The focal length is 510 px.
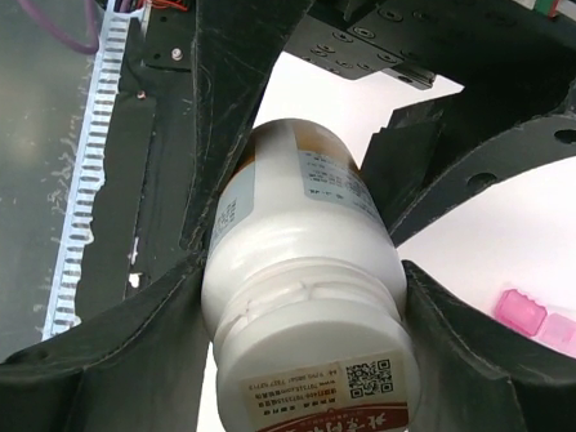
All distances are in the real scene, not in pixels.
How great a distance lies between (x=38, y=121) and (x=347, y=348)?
1.589ft

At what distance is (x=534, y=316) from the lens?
1.395 feet

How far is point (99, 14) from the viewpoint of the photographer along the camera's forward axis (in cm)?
51.0

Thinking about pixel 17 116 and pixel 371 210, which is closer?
pixel 371 210

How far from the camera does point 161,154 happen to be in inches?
18.93

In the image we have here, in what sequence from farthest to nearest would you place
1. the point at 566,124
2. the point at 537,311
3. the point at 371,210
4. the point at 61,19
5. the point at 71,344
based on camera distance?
1. the point at 61,19
2. the point at 537,311
3. the point at 371,210
4. the point at 566,124
5. the point at 71,344

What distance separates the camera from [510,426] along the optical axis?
0.06m

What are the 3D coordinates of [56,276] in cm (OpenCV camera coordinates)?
(-20.8, 5.4, 46.3)

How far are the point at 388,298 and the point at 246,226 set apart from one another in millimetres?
35

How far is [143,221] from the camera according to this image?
18.50 inches

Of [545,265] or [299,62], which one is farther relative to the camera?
[299,62]

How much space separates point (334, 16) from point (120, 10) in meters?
0.44

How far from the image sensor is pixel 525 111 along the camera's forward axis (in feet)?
0.38

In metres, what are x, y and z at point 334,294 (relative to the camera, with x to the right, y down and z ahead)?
(0.009, 0.015, 0.095)

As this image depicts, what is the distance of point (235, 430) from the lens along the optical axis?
0.10 meters

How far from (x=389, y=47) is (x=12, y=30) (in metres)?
0.50

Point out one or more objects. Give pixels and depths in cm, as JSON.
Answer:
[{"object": "white cap", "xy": [317, 393], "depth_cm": 9.5}, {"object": "pink pill box", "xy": [544, 321], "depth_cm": 42.4}]

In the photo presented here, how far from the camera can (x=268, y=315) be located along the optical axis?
0.301 ft
